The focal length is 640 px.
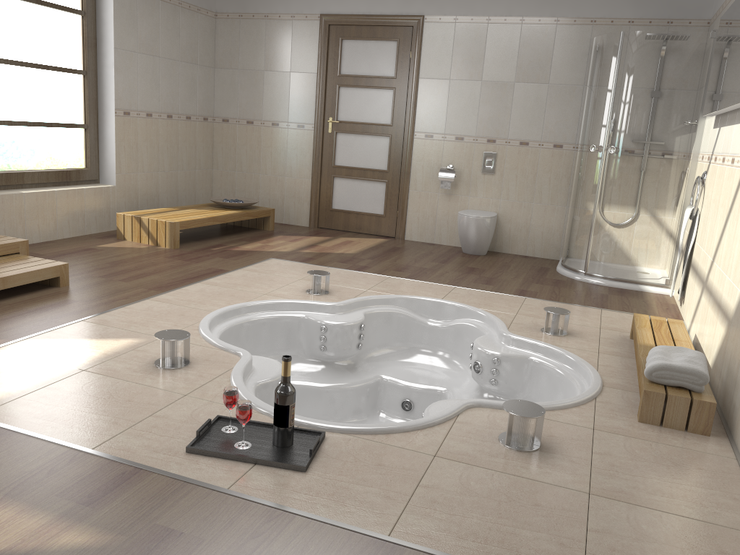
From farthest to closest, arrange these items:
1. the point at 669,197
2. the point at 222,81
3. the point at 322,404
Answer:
the point at 222,81 > the point at 669,197 > the point at 322,404

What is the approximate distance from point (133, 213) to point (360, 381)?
278 cm

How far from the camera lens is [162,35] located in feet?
19.8

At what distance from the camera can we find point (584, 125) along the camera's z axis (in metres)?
5.14

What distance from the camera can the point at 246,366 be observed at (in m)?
2.79

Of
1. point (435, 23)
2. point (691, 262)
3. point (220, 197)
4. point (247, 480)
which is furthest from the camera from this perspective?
point (220, 197)

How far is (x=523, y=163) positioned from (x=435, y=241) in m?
1.12

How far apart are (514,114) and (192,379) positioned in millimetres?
4292

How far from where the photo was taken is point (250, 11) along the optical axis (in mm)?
6608

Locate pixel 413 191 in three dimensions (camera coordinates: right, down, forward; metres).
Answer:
(0.43, -0.85, 6.36)

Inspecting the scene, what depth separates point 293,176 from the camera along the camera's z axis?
6779 mm

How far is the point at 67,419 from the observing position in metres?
2.22

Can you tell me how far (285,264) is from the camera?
16.1 ft

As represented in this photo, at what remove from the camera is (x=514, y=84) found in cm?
584

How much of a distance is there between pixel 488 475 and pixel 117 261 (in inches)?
135

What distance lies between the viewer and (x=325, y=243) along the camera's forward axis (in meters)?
5.96

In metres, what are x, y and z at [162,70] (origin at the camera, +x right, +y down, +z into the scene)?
(-1.97, -1.97, 6.10)

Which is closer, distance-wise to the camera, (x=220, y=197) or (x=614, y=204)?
(x=614, y=204)

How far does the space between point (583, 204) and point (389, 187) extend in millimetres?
2035

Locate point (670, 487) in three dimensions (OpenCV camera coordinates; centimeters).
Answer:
(98, 68, 208)

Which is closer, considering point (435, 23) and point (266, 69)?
point (435, 23)

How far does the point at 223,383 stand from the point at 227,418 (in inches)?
14.2

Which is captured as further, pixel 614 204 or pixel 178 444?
pixel 614 204
